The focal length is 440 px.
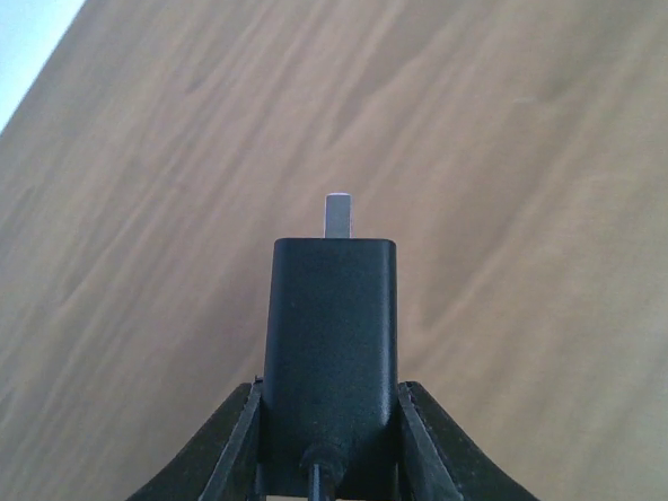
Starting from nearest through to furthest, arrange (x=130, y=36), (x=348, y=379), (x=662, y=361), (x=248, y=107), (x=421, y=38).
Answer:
(x=348, y=379) < (x=662, y=361) < (x=421, y=38) < (x=248, y=107) < (x=130, y=36)

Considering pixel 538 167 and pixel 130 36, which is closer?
pixel 538 167

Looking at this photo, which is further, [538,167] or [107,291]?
[107,291]

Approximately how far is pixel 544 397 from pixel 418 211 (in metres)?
0.078

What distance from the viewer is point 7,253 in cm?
24.9

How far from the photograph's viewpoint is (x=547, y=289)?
0.151 metres

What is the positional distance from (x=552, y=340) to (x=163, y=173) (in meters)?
0.190

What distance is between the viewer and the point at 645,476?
0.129m

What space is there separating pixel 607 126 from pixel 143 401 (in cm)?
21.5

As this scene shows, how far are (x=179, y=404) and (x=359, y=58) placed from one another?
172 millimetres

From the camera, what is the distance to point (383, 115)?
189 mm

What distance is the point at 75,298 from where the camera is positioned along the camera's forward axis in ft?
0.730

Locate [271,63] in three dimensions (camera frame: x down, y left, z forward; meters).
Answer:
(-0.092, 0.031, 0.217)

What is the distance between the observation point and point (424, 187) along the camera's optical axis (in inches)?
6.87

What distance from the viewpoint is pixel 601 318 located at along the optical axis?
0.143 meters

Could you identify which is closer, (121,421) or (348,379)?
(348,379)

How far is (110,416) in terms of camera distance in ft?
0.647

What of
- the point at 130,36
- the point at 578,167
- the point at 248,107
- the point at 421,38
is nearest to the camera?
the point at 578,167

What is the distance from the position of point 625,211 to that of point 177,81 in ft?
0.711

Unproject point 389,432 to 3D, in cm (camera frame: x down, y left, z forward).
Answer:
(3.3, -1.0, 8.0)

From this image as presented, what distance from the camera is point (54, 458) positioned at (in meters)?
0.202

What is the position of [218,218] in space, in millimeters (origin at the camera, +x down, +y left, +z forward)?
(-15, 54, 204)

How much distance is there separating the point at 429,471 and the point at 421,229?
0.113m
